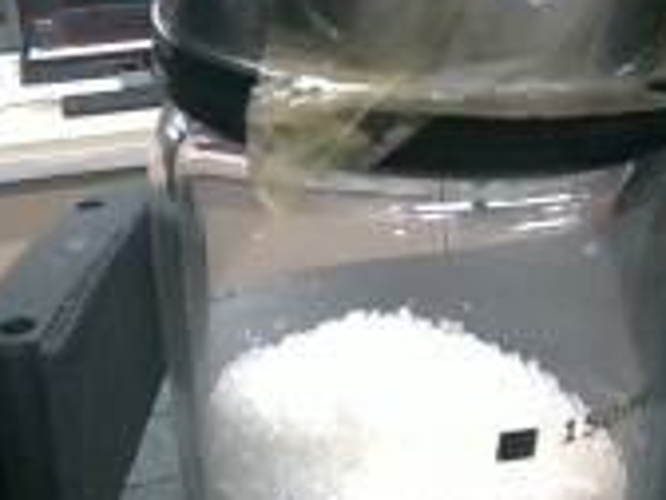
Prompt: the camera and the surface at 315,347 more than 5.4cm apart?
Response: yes

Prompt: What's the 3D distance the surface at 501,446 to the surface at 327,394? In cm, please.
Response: 1.6cm

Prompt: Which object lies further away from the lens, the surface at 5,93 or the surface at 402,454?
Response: the surface at 5,93

